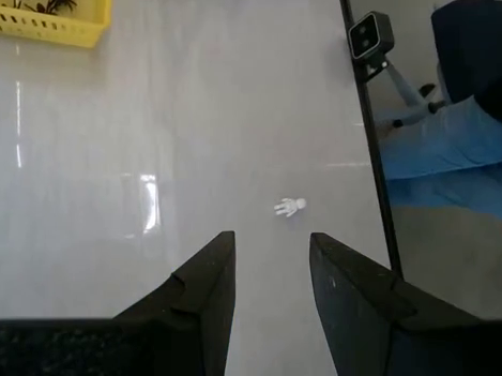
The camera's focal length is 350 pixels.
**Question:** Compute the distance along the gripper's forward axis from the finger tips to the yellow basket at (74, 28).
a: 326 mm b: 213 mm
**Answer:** b

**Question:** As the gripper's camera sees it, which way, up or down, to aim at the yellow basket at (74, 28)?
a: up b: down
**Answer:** a

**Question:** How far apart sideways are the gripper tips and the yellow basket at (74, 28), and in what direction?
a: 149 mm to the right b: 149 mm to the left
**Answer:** b

